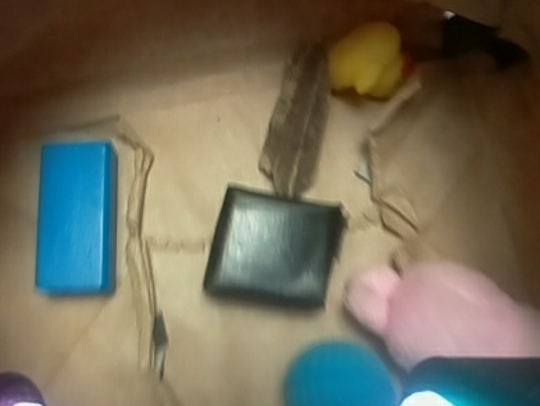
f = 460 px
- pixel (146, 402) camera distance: 17.8cm
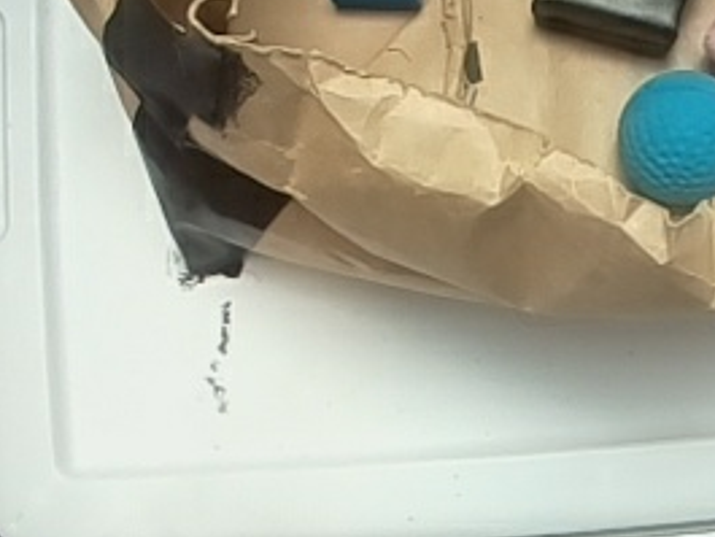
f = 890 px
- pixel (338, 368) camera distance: 30.7cm
